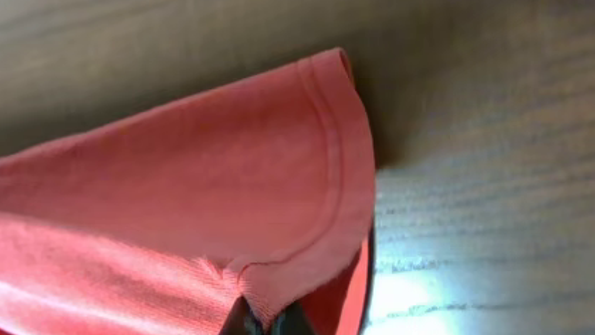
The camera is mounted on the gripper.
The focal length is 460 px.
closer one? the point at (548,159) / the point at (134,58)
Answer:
the point at (548,159)
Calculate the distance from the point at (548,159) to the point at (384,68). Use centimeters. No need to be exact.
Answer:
7 centimetres
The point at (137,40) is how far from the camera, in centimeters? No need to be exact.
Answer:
23 centimetres
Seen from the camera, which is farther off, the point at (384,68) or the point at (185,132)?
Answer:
the point at (185,132)
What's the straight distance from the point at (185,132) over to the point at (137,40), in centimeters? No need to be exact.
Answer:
6 centimetres
